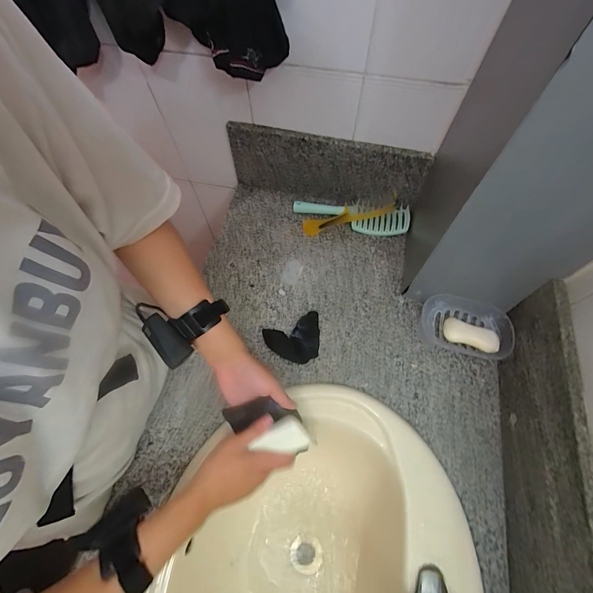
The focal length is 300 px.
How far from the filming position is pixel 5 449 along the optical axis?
197 millimetres

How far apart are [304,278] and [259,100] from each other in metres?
0.339

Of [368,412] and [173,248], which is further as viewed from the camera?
[368,412]

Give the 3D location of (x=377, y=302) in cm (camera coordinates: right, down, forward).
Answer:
(16.0, 1.2, 59.5)

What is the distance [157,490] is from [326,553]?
312mm

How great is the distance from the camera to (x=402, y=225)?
0.653 meters

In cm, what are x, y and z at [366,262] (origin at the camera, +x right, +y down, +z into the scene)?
(14.9, -7.3, 63.7)

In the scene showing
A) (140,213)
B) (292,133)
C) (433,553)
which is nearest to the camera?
(140,213)

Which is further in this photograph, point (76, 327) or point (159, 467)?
point (159, 467)

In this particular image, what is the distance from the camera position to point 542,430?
41.4 cm

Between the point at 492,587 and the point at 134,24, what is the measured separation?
928 mm

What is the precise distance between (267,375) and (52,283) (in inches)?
10.27

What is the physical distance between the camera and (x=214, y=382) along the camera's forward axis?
0.522 meters

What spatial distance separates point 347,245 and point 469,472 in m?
0.457

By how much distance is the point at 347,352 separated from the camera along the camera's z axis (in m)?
0.554

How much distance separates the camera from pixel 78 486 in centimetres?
34.2

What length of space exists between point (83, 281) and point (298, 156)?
19.68 inches

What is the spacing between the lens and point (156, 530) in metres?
0.327

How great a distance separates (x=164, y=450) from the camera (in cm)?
48.1

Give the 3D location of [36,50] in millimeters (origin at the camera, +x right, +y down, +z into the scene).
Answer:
(-165, -156, 191)

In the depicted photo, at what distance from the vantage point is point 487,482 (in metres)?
0.466

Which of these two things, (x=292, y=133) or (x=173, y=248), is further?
(x=292, y=133)

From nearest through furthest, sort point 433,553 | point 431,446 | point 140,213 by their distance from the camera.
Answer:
point 140,213 < point 433,553 < point 431,446
